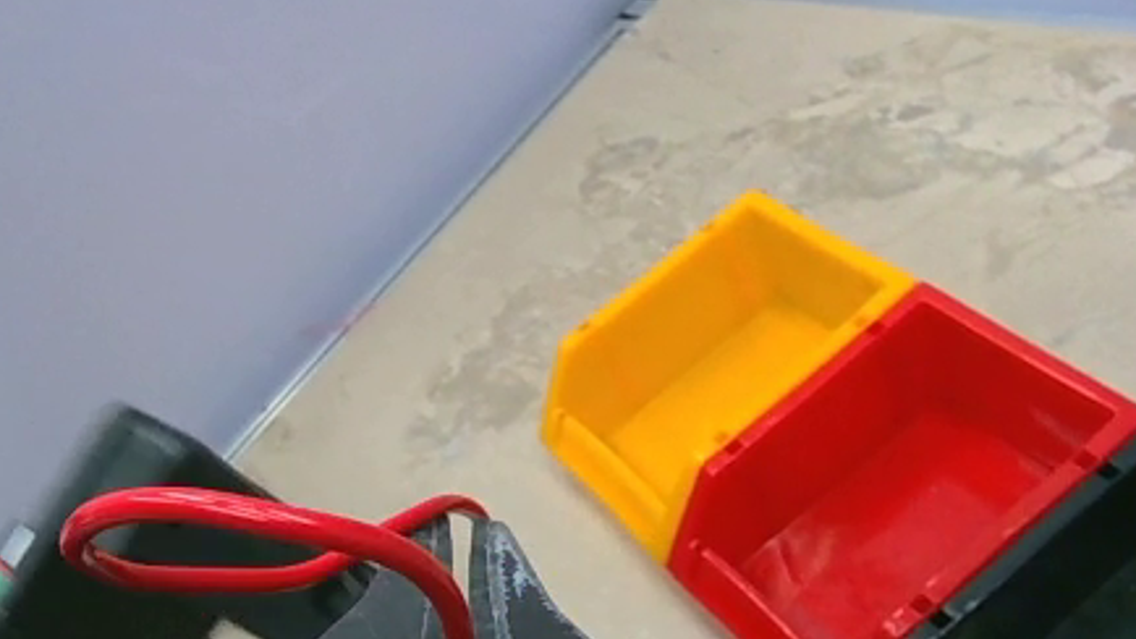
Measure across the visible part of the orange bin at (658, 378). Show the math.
Real span ~ 18.1 cm
Edge pixels: (585, 483), (815, 225)
Apparent span = sqrt((815 - 585)**2 + (483 - 225)**2) = 346 px
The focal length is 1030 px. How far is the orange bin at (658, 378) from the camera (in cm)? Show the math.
Depth = focal length * real span / apparent span = 1030 * 18.1 / 346 = 53.9 cm
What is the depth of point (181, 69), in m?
0.682
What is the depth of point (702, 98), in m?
0.761
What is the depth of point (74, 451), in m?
0.727
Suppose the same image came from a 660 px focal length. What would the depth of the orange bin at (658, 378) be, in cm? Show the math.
Depth = focal length * real span / apparent span = 660 * 18.1 / 346 = 34.5 cm
